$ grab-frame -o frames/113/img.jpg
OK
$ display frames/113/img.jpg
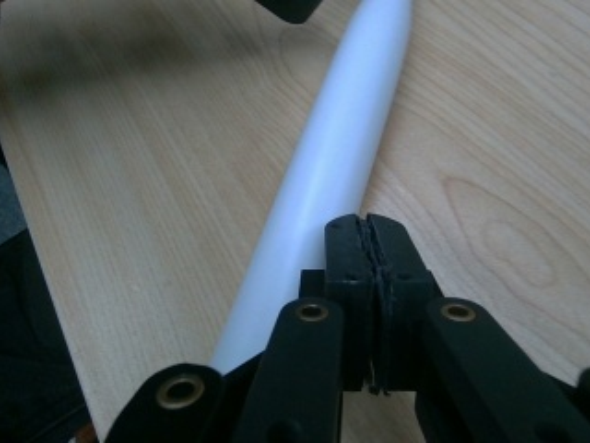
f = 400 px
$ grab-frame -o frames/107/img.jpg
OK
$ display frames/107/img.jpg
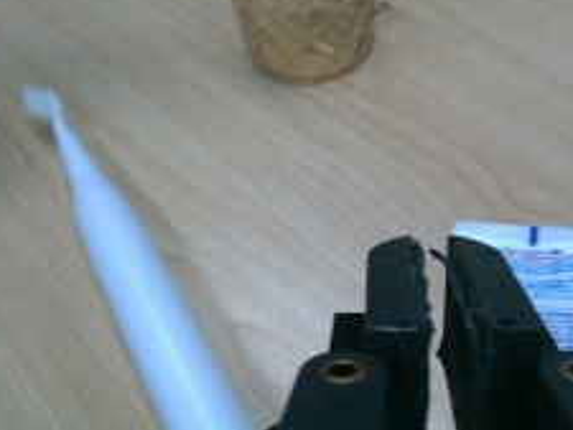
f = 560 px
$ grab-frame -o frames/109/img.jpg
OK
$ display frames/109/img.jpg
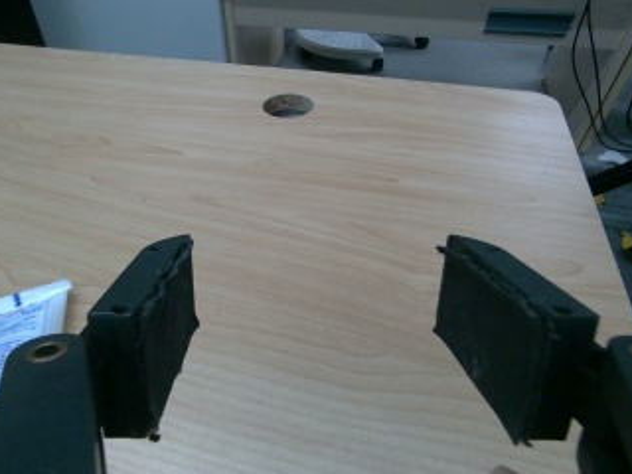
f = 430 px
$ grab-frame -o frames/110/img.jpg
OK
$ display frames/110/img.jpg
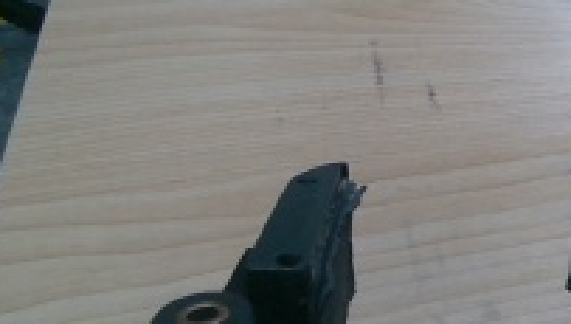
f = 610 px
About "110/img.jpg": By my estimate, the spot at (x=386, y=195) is 221 millimetres from the camera.
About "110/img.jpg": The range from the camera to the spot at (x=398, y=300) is 194 millimetres.
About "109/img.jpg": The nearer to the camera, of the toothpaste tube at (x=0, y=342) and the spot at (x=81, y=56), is the toothpaste tube at (x=0, y=342).
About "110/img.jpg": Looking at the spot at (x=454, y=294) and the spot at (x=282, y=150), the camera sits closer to the spot at (x=454, y=294).
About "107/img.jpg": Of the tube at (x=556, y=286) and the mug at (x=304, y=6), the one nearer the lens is the tube.
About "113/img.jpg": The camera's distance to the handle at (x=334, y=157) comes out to 122 millimetres.
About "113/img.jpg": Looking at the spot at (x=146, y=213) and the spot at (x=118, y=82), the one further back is the spot at (x=118, y=82).
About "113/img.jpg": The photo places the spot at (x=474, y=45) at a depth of 150 millimetres.
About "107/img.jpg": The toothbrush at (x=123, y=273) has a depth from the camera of 216 millimetres.
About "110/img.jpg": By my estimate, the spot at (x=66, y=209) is 236 millimetres from the camera.
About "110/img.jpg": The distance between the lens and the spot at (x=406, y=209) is 216 millimetres.
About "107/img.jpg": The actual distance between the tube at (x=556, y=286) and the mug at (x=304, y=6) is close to 173 millimetres.
